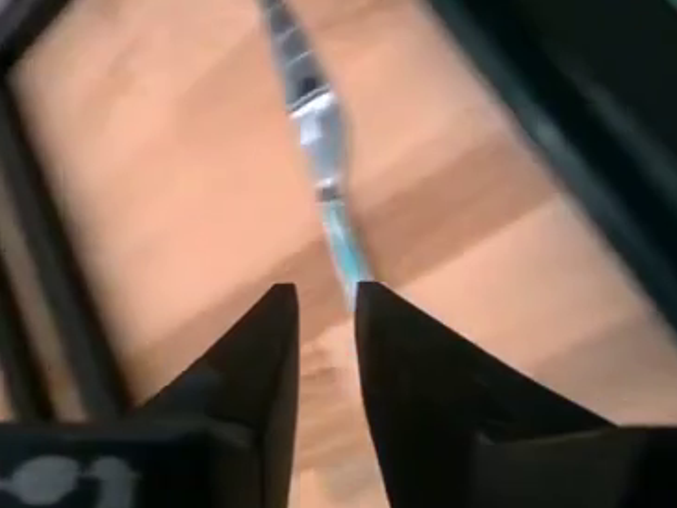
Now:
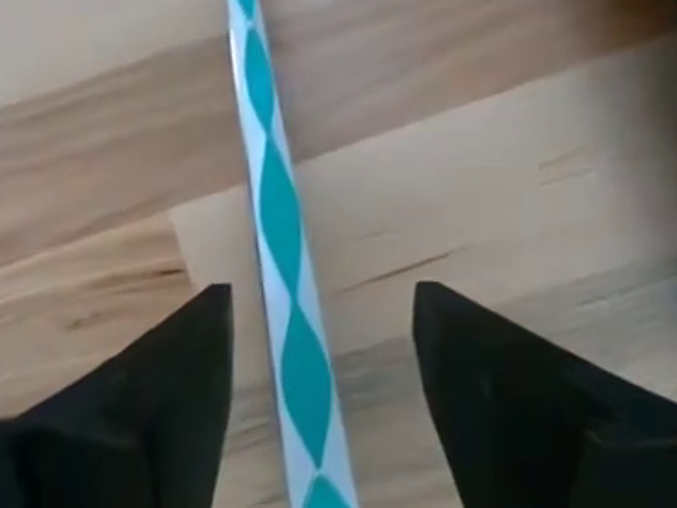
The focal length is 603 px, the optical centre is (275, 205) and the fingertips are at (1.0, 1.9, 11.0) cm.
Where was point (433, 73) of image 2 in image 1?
[449, 230]
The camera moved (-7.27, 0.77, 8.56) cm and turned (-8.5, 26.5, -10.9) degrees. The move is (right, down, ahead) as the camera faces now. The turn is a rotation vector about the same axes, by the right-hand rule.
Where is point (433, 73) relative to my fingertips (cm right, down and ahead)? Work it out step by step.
Same point in image 1: (449, 230)
Lens distortion: small
Corrected for the turn = (449, 230) rotated by (8.5, -26.5, 10.9) degrees = (166, 145)
Parallax in x = 166 - 433 = -267 px
Pixels from centre = 166 - 275 = -109 px
Depth = (focal length × move right - pixels from centre × move ahead) / parallax = (603 × (-7.27) - (-109) × 8.56) / (-267) = (-4383.81 - (-933.04)) / (-267) = -3450.77 / (-267) = 12.9 cm
Right of the camera = (x - centre x) × depth / focal length = (433 - 275) × 12.9 / 603 = 3.4 cm
Down from the camera = (y - centre y) × depth / focal length = (73 - 205) × 12.9 / 603 = -2.8 cm
Offset = (right, down, depth) - fingertips = (3.4, -2.8, 12.9) - (1.0, 1.9, 11.0) = (2.4, -4.7, 1.9) cm
Would the fingertips close on that exact spot? no
